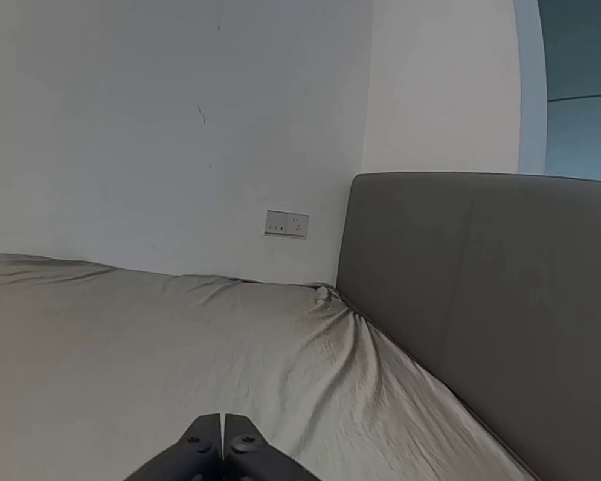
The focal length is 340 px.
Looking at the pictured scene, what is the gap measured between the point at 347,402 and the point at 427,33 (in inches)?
44.53

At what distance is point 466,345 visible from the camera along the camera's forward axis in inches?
26.82

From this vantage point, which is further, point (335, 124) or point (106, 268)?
point (335, 124)

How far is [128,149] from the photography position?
1.196 m

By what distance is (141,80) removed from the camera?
1.166 metres

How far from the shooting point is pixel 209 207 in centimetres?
132.1

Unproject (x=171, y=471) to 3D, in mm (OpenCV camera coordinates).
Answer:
(-28, 55, 65)

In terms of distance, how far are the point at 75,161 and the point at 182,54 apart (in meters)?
0.613

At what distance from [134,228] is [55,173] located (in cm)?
41.2

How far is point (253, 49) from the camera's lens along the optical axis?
126.9 cm

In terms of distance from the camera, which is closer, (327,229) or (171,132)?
(171,132)

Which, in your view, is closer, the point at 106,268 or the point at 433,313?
the point at 433,313

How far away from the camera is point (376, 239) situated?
3.785 ft

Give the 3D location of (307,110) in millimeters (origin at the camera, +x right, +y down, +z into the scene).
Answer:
(42, -536, 1365)

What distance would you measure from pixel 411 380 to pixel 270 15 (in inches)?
56.02

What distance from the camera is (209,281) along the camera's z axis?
4.223 ft

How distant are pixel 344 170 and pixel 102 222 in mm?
1024

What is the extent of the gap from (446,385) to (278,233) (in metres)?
0.895

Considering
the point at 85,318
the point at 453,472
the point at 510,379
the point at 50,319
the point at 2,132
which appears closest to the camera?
the point at 453,472

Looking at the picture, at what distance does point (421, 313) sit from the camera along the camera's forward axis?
0.859 m

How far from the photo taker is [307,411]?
0.576 meters

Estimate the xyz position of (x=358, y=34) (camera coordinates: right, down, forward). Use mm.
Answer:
(296, -917, 1375)

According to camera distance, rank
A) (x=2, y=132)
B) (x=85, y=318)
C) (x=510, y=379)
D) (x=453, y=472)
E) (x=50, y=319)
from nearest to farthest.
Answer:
(x=453, y=472) → (x=510, y=379) → (x=50, y=319) → (x=85, y=318) → (x=2, y=132)
